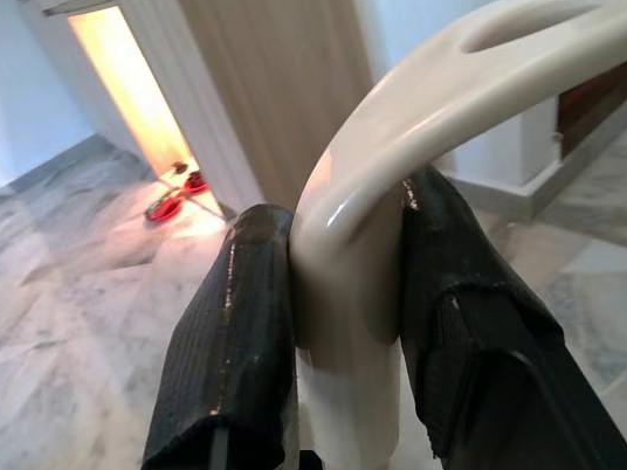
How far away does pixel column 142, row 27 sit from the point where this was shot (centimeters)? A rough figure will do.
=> 117 cm.
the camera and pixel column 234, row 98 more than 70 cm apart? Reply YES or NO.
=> YES.
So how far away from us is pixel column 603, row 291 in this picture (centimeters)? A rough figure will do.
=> 99 cm.
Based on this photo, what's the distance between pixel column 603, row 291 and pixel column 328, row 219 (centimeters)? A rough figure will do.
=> 111 cm.
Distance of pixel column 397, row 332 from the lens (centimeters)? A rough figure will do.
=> 9 cm.
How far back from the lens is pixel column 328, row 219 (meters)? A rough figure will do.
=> 0.07 m.
